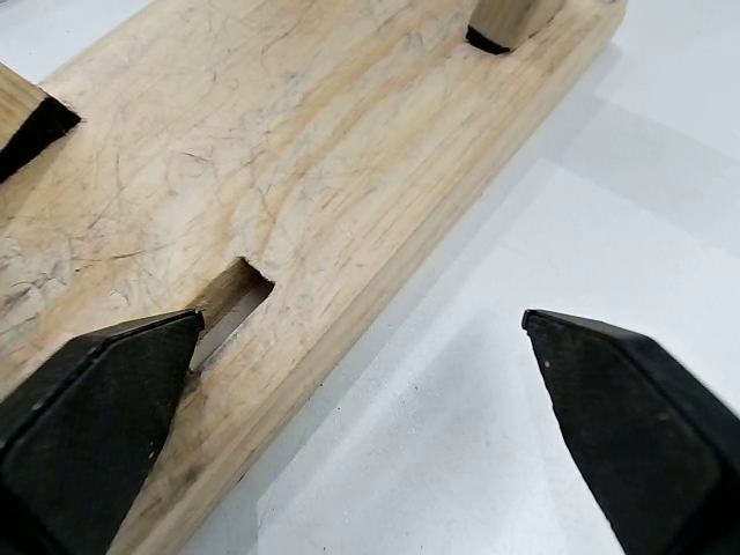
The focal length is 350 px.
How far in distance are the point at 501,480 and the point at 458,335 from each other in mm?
45

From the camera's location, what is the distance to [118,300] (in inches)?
3.83

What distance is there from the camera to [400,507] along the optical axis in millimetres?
103

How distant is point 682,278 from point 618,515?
0.099 m

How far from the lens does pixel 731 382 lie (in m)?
0.110

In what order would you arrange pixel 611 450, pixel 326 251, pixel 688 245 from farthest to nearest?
pixel 688 245
pixel 326 251
pixel 611 450

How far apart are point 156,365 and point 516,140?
0.137m

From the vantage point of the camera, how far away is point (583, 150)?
0.143 m

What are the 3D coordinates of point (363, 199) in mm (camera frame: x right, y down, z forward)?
(-1, -30, 105)

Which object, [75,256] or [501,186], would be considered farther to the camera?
[501,186]

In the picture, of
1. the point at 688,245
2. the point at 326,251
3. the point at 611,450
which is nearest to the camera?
the point at 611,450

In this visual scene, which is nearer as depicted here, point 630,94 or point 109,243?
point 109,243

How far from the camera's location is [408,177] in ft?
0.356

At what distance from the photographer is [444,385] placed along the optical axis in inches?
4.51

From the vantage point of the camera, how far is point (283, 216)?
104 mm

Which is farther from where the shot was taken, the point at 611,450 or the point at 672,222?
the point at 672,222

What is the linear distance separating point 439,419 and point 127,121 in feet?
0.470

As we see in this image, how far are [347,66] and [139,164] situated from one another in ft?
0.257

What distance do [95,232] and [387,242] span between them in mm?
88

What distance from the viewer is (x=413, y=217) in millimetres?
105

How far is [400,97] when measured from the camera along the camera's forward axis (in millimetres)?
119

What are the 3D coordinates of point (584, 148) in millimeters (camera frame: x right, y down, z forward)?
(89, -62, 143)

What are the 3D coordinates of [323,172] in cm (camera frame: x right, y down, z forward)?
(-1.3, -3.9, 10.7)
